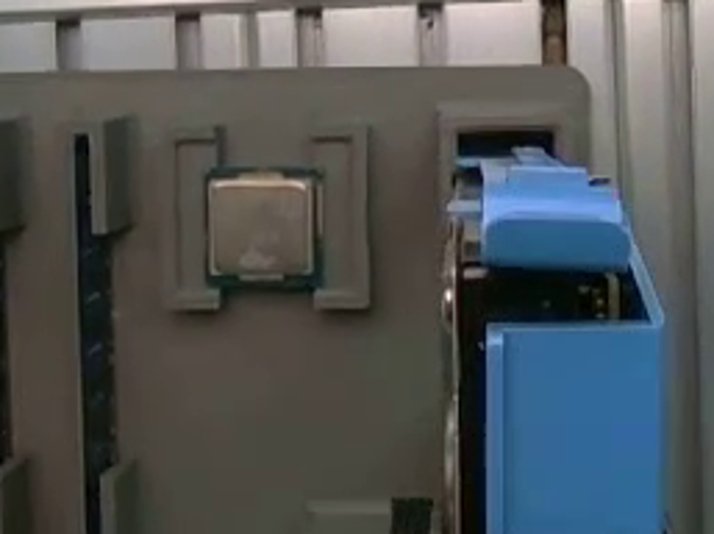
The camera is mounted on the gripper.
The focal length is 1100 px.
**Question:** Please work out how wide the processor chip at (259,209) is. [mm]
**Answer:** 34 mm

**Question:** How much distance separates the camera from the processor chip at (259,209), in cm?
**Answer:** 34.0 cm

